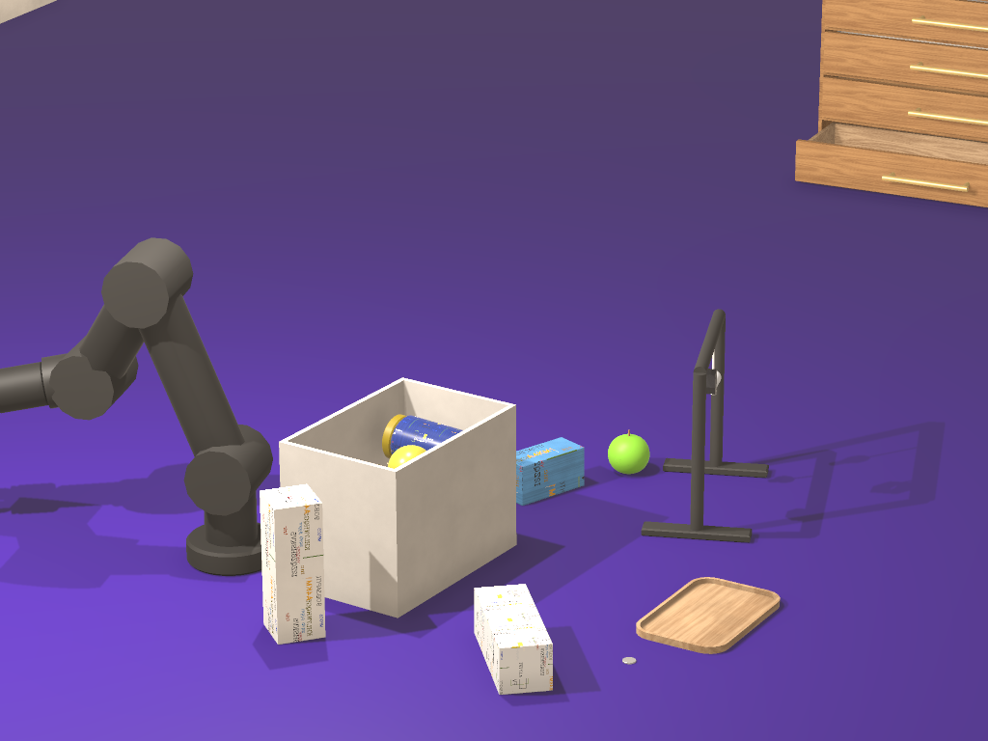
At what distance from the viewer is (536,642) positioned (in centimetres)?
437.1

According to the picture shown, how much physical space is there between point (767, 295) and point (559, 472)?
3.196ft

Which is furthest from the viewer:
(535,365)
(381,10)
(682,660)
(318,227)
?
(381,10)

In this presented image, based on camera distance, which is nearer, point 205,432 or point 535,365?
point 205,432

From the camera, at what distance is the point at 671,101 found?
22.944 feet

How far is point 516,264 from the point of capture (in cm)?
601.0

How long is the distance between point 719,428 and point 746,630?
578 millimetres

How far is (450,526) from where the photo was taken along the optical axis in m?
4.672

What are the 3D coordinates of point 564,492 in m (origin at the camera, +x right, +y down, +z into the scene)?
(0.108, 0.185, 5.020)

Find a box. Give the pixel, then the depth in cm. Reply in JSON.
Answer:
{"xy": [548, 470], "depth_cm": 498.5}

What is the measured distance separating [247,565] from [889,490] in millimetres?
999

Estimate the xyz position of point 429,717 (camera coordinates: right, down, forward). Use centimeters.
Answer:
(-8.4, 45.2, 431.9)

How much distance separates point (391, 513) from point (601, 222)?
5.853 ft

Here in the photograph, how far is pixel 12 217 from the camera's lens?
6.276m

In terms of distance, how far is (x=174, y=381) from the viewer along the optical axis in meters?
4.674

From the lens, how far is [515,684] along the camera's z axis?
437.7 centimetres

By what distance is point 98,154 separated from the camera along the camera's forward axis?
665.1 centimetres

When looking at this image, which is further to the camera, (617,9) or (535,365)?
(617,9)
